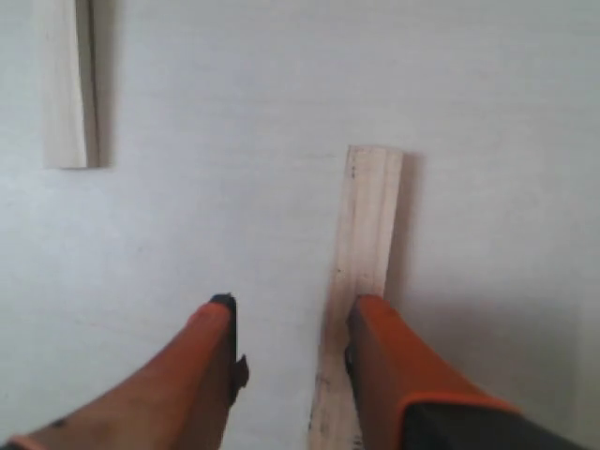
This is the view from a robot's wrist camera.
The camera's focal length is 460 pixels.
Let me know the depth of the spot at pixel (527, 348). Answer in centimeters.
approximately 13.5 cm

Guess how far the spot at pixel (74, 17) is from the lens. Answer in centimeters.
approximately 16.2 cm

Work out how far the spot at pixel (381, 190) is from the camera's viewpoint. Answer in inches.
approximately 5.4 in

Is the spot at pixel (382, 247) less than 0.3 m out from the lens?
yes

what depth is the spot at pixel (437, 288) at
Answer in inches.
approximately 5.5 in

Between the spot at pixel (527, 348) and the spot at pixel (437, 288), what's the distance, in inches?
approximately 1.2 in

